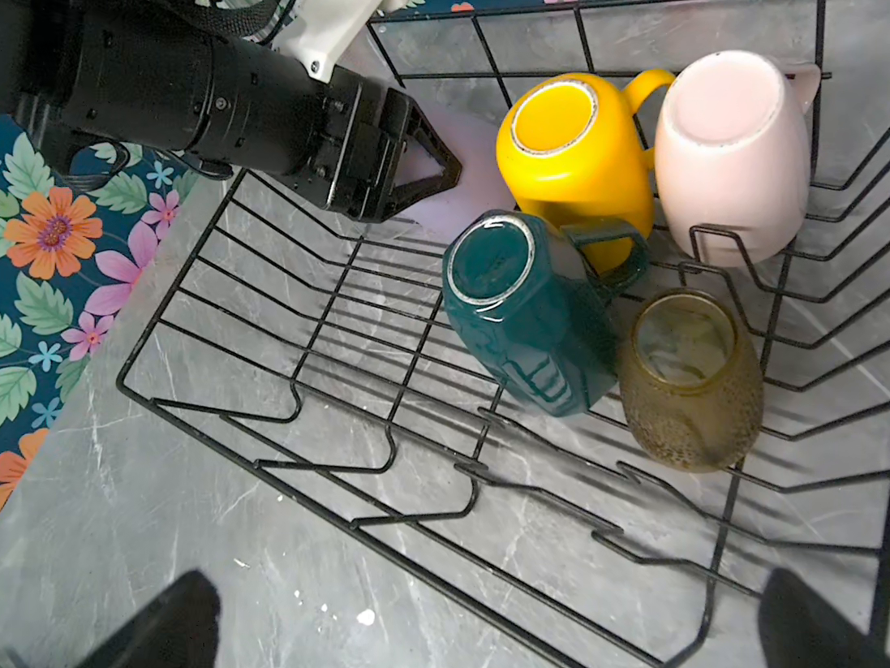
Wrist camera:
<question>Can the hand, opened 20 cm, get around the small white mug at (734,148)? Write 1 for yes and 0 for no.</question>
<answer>1</answer>
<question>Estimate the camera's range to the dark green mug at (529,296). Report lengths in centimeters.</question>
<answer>25.2 cm</answer>
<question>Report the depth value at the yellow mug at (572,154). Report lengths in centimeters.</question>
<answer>29.1 cm</answer>
